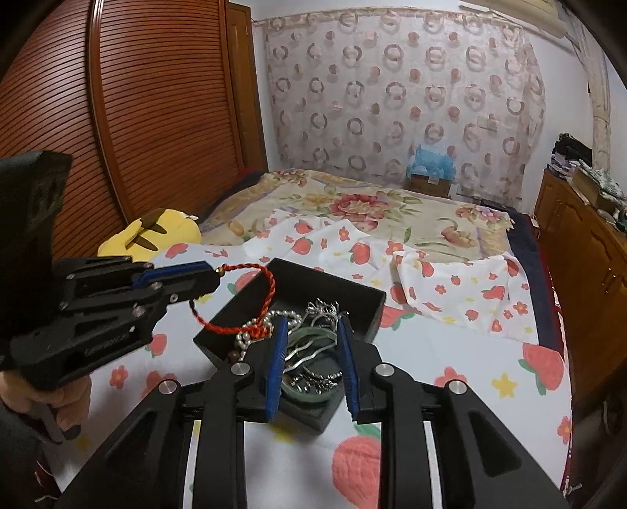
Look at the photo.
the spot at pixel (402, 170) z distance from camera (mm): 1765
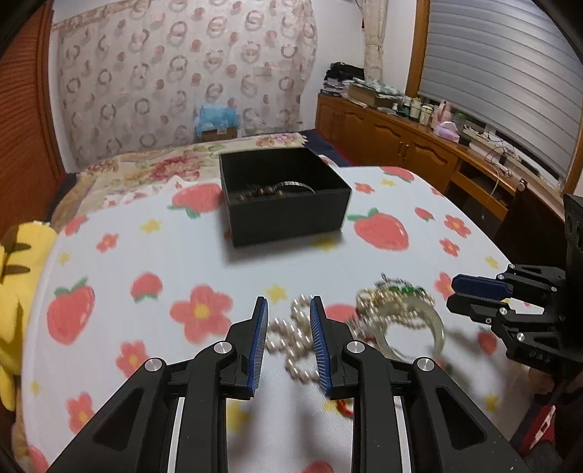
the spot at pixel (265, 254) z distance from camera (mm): 232
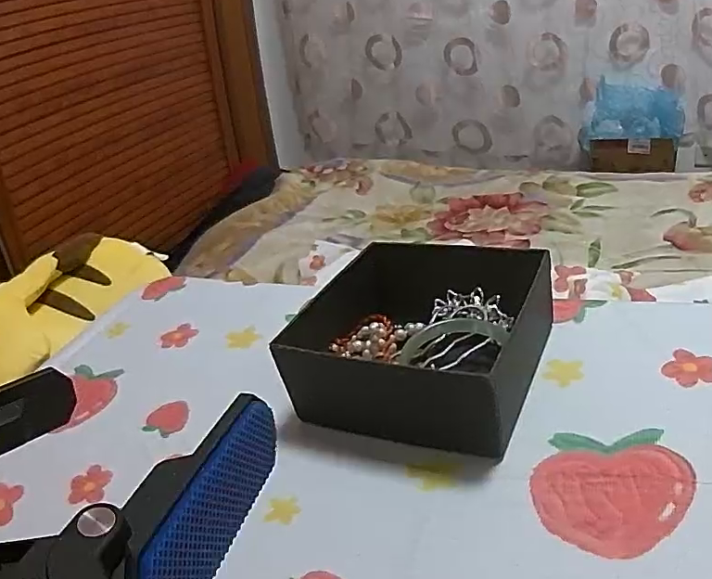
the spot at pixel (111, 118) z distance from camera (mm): 1081
